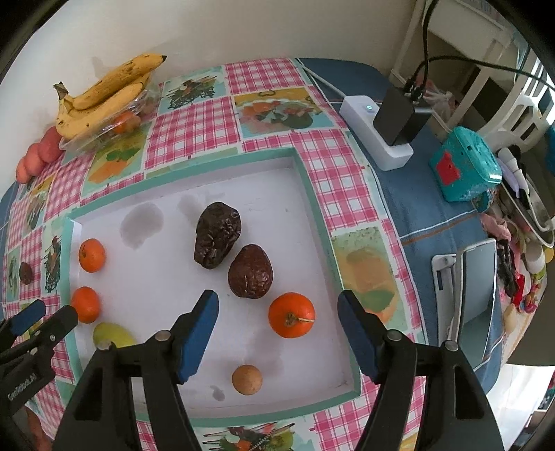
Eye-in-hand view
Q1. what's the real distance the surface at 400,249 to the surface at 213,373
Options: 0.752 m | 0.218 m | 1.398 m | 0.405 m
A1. 0.218 m

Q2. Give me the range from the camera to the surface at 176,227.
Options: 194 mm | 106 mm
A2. 194 mm

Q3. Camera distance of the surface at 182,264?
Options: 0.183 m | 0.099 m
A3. 0.183 m

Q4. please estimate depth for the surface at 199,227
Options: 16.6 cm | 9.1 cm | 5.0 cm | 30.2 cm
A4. 16.6 cm

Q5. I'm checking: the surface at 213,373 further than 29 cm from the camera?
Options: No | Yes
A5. No

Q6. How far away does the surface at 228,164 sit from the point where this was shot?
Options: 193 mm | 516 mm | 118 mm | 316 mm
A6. 193 mm

